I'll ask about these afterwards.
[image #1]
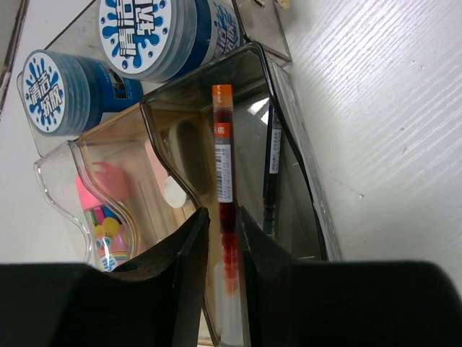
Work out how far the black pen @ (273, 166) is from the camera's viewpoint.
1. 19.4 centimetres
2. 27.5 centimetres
1

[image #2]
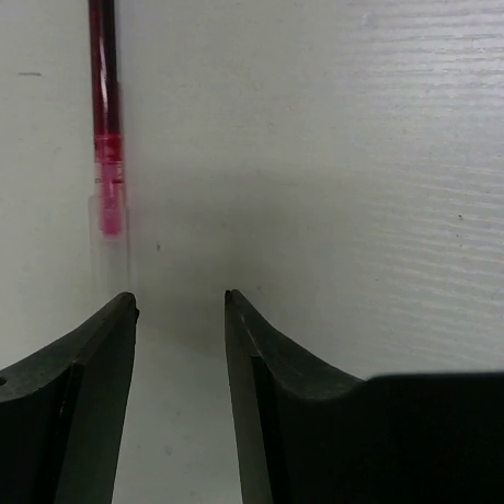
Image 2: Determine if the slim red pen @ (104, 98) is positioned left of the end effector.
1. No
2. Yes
2

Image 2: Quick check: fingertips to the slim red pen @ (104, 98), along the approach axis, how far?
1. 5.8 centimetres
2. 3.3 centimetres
1

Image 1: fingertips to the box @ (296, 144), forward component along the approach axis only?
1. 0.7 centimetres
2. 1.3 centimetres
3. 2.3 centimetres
3

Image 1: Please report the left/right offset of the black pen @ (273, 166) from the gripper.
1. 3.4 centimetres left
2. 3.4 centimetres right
2

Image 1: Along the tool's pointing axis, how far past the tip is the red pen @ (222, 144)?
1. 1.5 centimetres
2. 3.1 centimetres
1

